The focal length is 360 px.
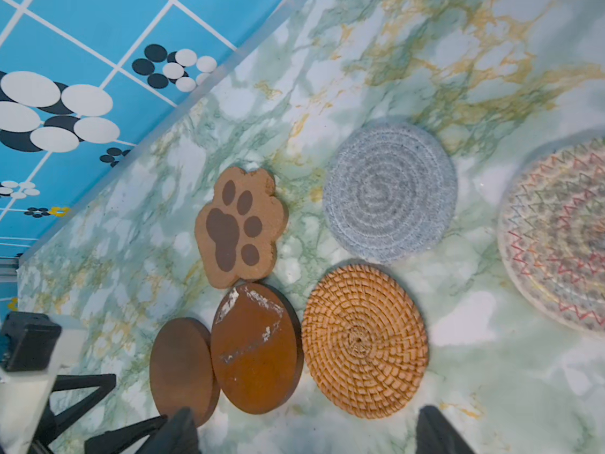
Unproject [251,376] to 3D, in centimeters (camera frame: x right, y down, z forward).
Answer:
(-4.6, 12.8, 33.2)

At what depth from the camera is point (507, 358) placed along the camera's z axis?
0.744ft

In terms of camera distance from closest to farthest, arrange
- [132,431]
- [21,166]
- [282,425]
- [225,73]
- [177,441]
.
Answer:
[177,441] → [132,431] → [282,425] → [225,73] → [21,166]

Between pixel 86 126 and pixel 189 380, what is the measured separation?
350 millimetres

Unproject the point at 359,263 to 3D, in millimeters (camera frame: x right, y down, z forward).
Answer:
(47, 27, 290)

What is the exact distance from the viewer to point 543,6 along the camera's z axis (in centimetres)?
23.1

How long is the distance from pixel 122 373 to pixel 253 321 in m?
0.255

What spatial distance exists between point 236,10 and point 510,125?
30.7 centimetres

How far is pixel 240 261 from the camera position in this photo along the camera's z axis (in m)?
0.359

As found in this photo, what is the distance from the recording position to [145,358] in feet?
1.471

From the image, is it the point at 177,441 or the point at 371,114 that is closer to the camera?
the point at 177,441

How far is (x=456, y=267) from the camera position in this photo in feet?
0.815

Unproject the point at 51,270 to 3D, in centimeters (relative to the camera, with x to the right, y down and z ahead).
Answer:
(-43.8, 7.2, 63.1)

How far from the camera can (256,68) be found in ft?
1.248

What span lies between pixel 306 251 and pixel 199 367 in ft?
0.551

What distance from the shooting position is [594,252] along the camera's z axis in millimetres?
205

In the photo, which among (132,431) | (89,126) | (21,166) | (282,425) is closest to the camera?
(132,431)

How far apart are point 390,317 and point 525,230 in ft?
0.341

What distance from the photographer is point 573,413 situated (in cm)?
20.6

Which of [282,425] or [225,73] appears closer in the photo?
[282,425]

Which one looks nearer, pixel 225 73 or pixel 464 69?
pixel 464 69

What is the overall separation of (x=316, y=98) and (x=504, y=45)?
15.3 cm

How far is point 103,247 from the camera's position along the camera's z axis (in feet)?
1.754
